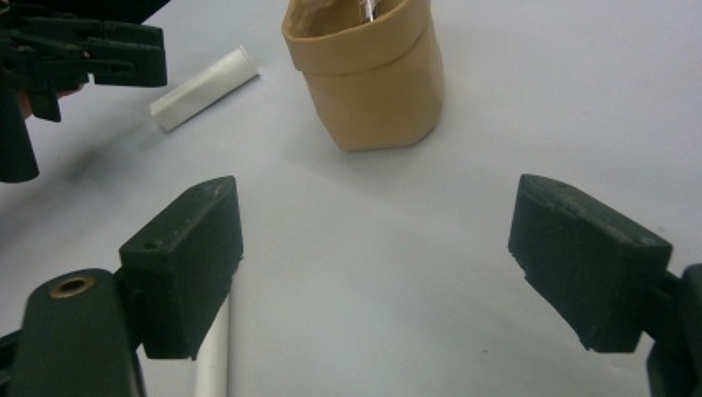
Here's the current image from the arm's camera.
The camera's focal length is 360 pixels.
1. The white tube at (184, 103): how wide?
roughly 2.3 cm
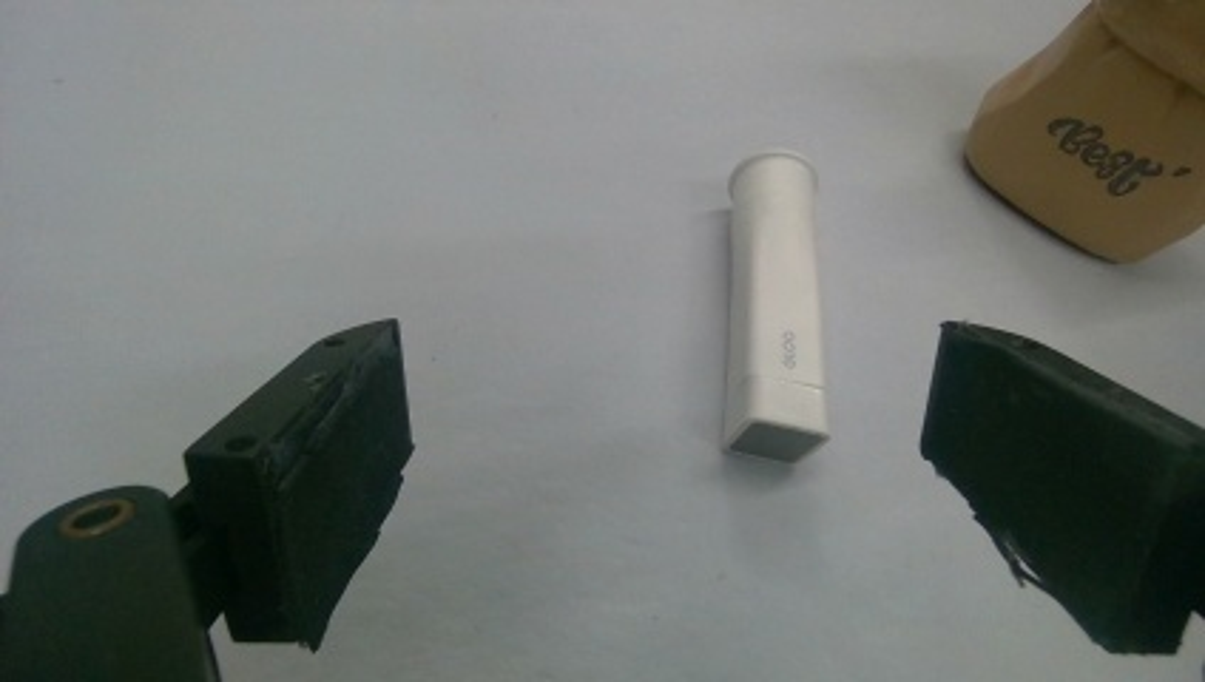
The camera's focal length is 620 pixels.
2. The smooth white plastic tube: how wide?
roughly 2.2 cm
